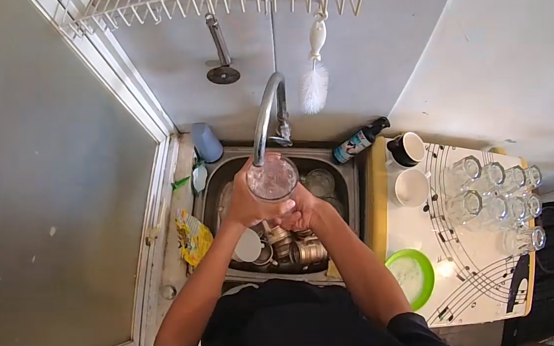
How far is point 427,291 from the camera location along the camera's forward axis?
637 mm

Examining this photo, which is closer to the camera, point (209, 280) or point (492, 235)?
point (209, 280)

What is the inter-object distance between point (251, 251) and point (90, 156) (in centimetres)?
49.6

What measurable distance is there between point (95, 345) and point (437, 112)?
1008mm

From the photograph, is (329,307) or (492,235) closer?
(329,307)

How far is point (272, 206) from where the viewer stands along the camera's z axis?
1.646 feet

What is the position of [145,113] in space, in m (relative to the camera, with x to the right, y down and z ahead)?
(-0.313, -0.148, 0.675)

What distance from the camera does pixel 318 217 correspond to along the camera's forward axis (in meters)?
0.574

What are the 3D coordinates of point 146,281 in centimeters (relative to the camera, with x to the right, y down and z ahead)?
(-33.4, 28.5, 70.5)

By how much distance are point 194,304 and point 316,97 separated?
1.393 feet

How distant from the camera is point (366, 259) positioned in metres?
0.487

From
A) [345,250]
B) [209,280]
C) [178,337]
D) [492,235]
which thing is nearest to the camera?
[178,337]

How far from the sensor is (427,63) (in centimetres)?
57.4

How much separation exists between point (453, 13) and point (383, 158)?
44.0 centimetres

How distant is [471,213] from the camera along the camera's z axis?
2.122 ft

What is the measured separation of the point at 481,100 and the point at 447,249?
1.441 feet

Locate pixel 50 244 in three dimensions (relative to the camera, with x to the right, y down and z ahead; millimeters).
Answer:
(-378, 120, 396)

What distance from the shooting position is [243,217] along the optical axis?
1.709 ft

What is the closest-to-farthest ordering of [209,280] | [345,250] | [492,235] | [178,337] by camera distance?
[178,337]
[209,280]
[345,250]
[492,235]

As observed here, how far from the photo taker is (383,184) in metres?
0.774

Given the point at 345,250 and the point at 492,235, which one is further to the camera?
the point at 492,235

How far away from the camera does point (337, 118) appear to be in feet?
2.545

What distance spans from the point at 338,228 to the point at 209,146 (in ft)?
1.480
